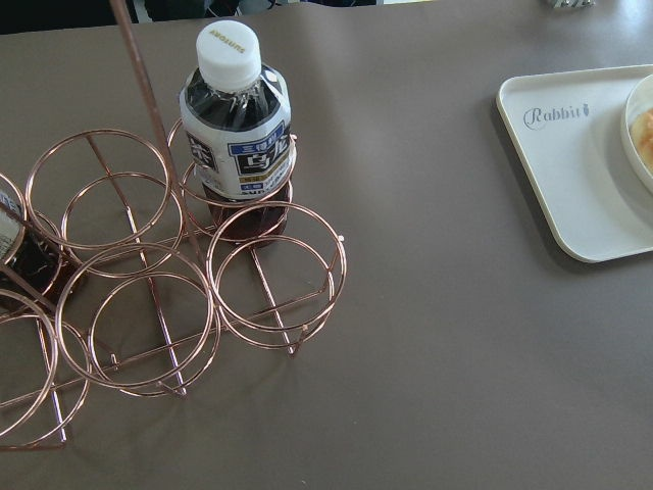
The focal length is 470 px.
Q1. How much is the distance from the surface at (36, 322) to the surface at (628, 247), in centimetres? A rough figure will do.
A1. Approximately 54 centimetres.

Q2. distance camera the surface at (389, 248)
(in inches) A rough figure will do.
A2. Approximately 17 inches.

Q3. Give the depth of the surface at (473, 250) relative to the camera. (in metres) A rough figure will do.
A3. Approximately 0.45 metres.

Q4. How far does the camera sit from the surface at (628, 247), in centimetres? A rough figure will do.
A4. Approximately 47 centimetres.

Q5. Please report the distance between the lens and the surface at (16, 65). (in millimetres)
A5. Approximately 455 millimetres.

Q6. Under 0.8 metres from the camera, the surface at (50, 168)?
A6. Yep.

